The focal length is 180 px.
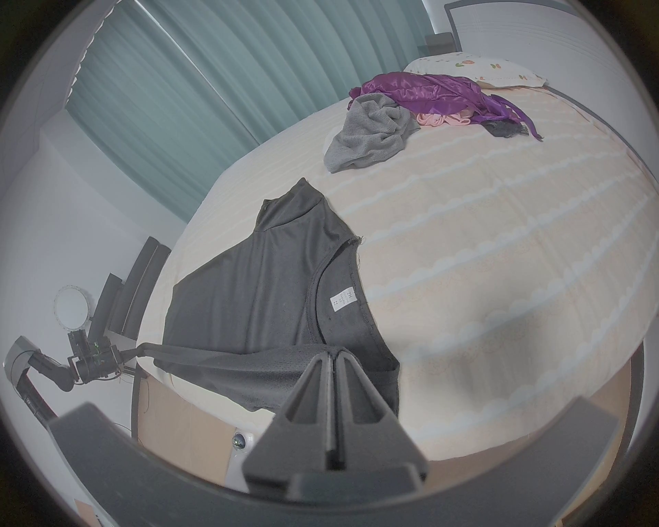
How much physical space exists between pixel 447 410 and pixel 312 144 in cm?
73.1

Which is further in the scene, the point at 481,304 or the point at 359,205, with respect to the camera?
the point at 359,205

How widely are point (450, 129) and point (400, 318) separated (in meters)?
0.43

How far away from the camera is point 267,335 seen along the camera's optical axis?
9.34 inches

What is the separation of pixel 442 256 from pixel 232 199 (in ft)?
2.45

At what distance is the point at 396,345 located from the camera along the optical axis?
165 millimetres

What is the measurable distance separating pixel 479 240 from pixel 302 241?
0.857 feet

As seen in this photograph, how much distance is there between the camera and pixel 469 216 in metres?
0.19

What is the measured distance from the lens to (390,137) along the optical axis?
0.29 m

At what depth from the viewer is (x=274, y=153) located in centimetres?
71.9

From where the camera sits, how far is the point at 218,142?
1.33 m

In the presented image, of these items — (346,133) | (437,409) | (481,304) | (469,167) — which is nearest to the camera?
(437,409)

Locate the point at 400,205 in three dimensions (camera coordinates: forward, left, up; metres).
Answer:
(0.249, -0.107, 0.087)

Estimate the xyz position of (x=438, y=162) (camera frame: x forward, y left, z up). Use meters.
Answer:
(0.257, -0.193, 0.178)

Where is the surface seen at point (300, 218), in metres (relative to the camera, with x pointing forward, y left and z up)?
(0.337, 0.055, 0.088)

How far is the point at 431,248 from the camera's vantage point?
0.20 metres

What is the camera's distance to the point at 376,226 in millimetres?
250

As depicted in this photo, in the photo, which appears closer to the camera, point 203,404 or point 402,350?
point 402,350

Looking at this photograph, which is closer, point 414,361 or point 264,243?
point 414,361

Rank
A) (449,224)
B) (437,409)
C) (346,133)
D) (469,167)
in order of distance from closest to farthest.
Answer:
(437,409) < (449,224) < (469,167) < (346,133)

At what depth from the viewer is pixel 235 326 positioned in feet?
0.90

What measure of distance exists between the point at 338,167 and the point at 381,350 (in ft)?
1.17

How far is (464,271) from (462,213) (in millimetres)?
86
